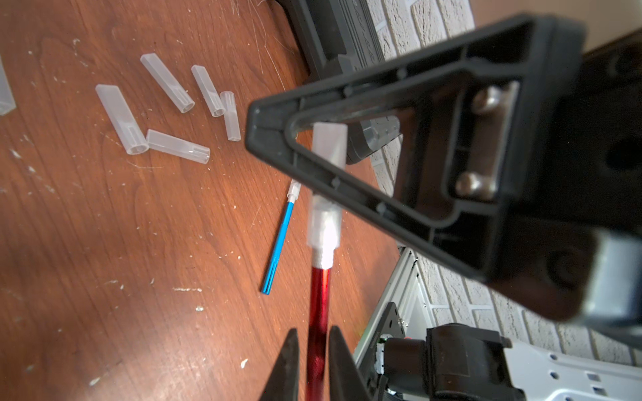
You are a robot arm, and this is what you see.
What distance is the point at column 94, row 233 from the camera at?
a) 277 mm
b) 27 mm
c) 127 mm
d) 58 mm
c)
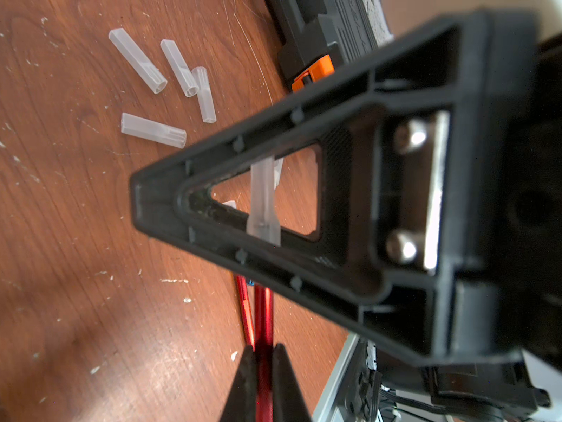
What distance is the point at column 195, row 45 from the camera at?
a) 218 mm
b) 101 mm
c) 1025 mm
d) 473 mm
a)
